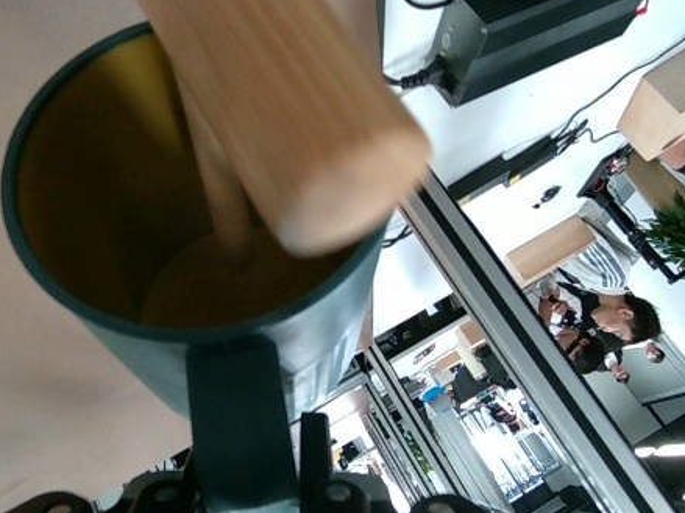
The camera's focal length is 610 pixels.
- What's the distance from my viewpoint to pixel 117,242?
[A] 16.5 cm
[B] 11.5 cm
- A
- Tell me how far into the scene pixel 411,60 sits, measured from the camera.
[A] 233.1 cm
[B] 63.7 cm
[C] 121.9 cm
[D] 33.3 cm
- B
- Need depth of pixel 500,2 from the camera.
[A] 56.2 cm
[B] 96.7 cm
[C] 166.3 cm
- A
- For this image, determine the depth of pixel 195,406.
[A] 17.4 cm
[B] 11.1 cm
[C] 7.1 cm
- B
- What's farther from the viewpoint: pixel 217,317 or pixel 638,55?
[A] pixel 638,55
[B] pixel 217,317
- A
